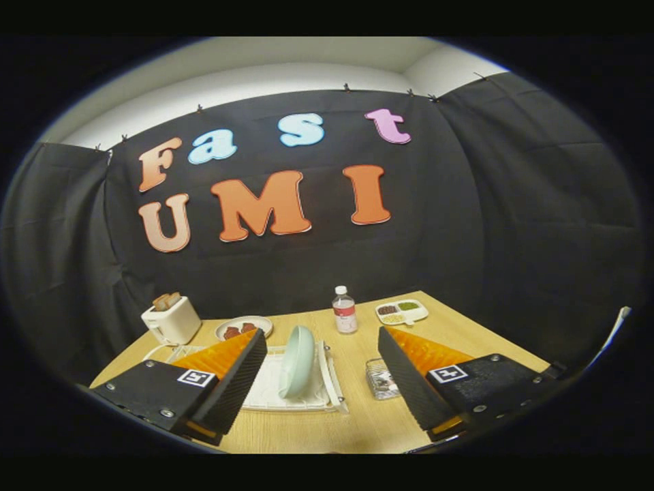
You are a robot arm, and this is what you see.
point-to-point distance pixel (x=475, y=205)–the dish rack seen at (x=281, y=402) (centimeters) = 100.2
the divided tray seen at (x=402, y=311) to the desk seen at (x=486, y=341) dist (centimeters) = 29.4
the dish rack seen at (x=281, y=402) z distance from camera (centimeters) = 32.3
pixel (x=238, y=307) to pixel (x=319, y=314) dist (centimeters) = 33.7
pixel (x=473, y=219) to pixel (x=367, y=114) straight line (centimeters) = 64.9
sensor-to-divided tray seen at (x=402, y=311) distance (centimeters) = 63.9
